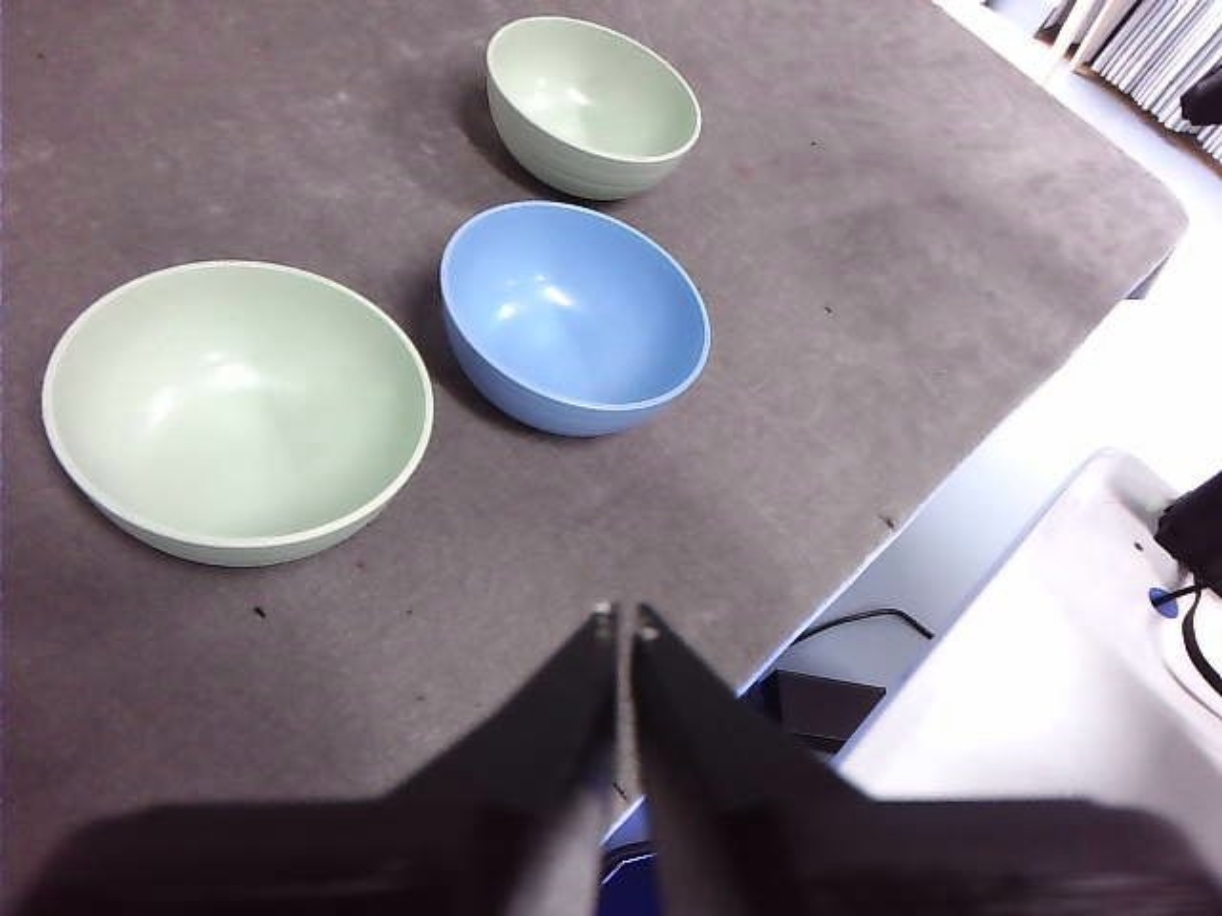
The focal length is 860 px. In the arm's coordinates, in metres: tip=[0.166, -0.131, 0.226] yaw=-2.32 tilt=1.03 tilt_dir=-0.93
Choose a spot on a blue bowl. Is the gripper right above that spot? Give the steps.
Blue bowl: at (575, 319)
Spot straight below the gripper: (442, 909)
Offset right in the picture ≈ 0.035 m
Offset up in the picture ≈ 0.293 m
Picture right, in the arm's axes = (cos(yaw), sin(yaw)) = (cos(-2.32), sin(-2.32)) = (-0.681, -0.732)
Picture up, in the arm's axes = (-sin(yaw), cos(yaw)) = (0.732, -0.681)
Move = offset right × picture right + offset up × picture up = 0.035 × (-0.681, -0.732) + 0.293 × (0.732, -0.681) = (0.191, -0.225) m
New position = tip + move = (0.166, -0.131) + (0.191, -0.225) = (0.357, -0.356) m
Distance to move = √(0.191² + (-0.225)²) = 0.295 m
Lined up (within 0.02 m)? 0.295 ≥ 0.02, so no
